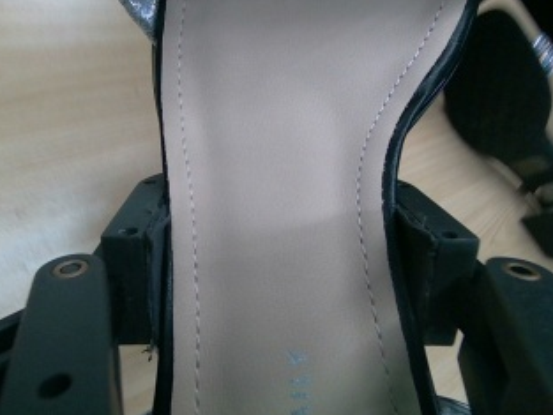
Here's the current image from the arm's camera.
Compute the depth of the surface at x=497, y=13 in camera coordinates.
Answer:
334 mm
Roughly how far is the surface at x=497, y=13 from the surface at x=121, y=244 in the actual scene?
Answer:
379 mm
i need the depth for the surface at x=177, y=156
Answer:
88 mm
